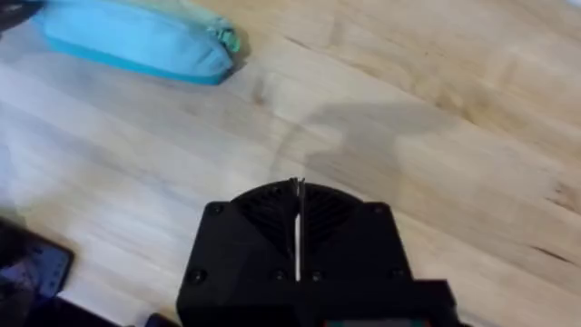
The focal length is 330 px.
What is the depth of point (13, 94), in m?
0.43
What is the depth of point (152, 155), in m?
0.43
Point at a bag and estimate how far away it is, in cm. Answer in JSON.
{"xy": [136, 41], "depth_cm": 35.5}
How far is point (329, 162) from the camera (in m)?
0.41
